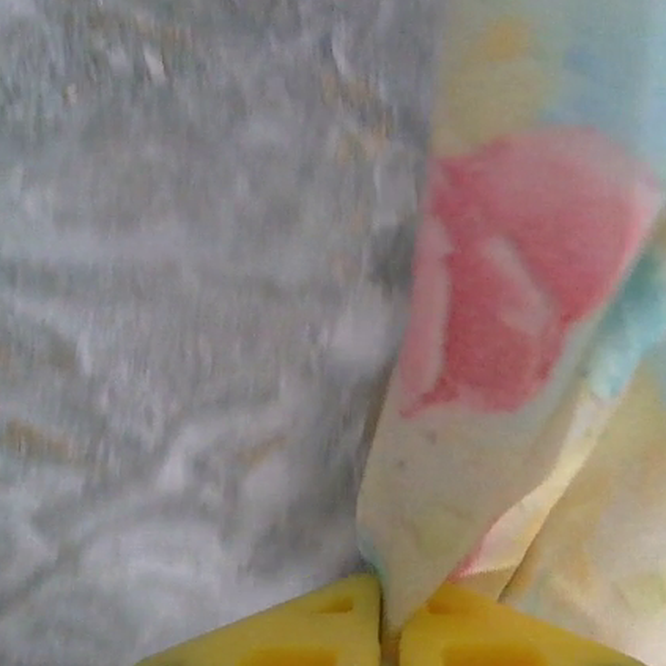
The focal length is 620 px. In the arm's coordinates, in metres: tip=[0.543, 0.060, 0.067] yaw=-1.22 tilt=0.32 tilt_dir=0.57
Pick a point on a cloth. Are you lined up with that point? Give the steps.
Cloth: pixel (616, 451)
Going straight down, the gripper lands at: (403, 514)
Offset right in the picture ≈ 0.043 m
Offset up in the picture ≈ 0.015 m
Picture right, in the arm's axes = (cos(yaw), sin(yaw)) = (cos(-1.22), sin(-1.22)) = (0.344, -0.939)
Picture up, in the arm's axes = (-sin(yaw), cos(yaw)) = (0.939, 0.344)
Move = offset right * picture right + offset up * picture up = 0.043 * (0.344, -0.939) + 0.015 * (0.939, 0.344) = (0.029, -0.035) m
New position = tip + move = (0.543, 0.060) + (0.029, -0.035) = (0.572, 0.025) m
Distance to move = sqrt(0.029^2 + (-0.035)^2) = 0.045 m
Lined up (within 0.02 m)? 0.045 >= 0.02, so no
